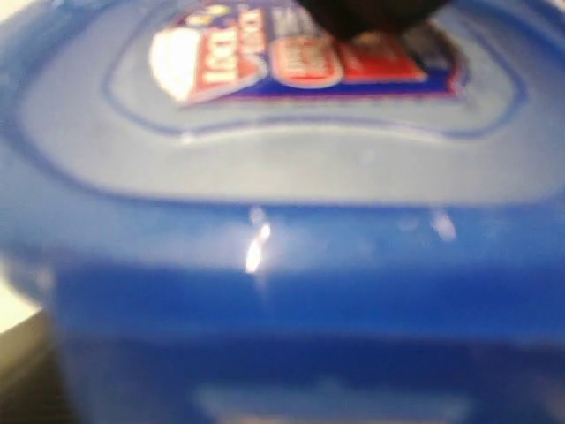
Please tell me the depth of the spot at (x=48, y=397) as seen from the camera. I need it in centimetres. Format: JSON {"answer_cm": 7.3}
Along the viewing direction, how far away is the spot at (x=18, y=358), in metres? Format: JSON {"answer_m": 0.073}
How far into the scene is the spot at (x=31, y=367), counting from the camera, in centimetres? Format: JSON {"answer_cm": 7.2}
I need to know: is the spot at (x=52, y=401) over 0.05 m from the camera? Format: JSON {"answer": true}
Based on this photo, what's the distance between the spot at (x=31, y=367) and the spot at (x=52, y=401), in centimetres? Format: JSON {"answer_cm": 0.7}
